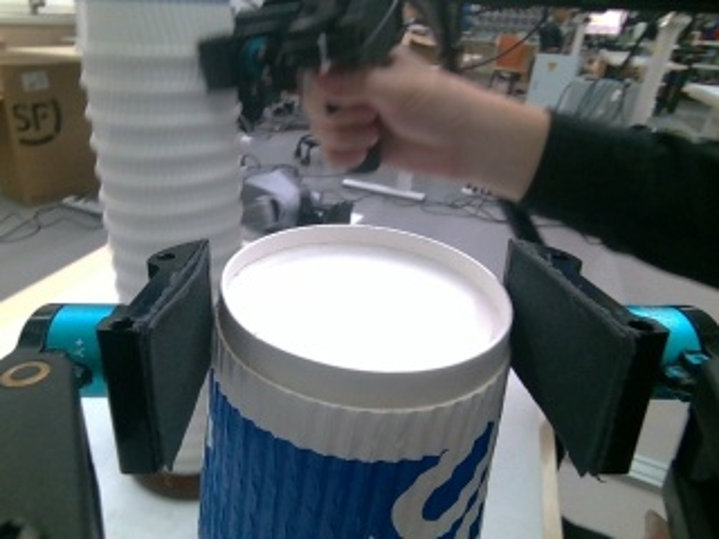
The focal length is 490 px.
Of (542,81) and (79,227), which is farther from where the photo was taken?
(542,81)

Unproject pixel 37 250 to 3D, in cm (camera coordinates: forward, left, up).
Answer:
(187.4, 131.9, 7.8)

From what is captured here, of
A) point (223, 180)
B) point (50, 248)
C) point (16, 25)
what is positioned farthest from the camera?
point (16, 25)

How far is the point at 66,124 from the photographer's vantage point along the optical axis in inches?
88.50

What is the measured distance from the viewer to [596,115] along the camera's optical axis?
9.108 ft

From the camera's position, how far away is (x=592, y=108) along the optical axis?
2.78 metres

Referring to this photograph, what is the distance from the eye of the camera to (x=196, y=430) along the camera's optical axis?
12.08 inches

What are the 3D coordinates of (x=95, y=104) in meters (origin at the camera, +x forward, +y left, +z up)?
(0.223, 0.127, 0.079)

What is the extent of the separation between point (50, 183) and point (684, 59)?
437.8 centimetres

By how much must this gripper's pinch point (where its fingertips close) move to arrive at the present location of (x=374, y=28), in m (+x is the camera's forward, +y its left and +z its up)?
(0.113, -0.007, 0.119)

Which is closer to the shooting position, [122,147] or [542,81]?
[122,147]

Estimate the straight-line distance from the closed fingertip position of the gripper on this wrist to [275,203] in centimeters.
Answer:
197.4

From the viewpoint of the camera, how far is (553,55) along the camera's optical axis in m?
4.77

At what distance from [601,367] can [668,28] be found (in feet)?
9.96

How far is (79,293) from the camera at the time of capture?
1.750ft

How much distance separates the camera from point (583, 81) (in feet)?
9.50

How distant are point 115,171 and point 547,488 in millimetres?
358

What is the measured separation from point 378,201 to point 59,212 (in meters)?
1.63

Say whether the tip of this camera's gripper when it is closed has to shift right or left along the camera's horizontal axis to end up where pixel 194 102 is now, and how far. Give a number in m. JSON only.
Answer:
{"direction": "left", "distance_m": 0.078}

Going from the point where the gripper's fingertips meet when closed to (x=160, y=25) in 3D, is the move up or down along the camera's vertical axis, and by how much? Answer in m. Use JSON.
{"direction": "up", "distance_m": 0.114}

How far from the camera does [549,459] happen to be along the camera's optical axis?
393 millimetres

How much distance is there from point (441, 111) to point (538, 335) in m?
0.22

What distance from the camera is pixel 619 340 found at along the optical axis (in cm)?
7.2

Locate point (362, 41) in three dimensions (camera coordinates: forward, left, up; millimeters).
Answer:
(222, -1, 104)

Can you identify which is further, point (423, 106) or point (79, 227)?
point (79, 227)

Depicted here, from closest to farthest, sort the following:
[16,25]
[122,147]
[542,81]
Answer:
[122,147], [16,25], [542,81]
